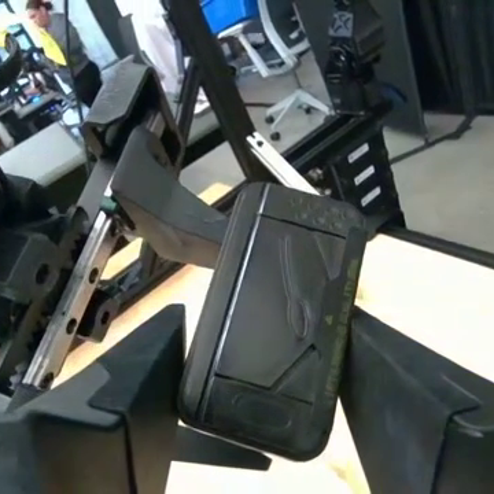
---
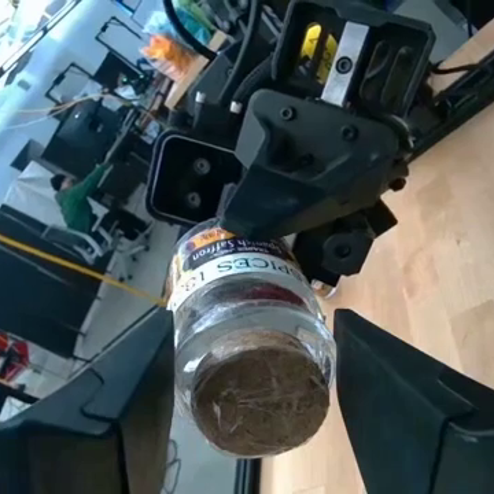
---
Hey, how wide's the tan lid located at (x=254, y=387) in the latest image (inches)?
~1.1 in
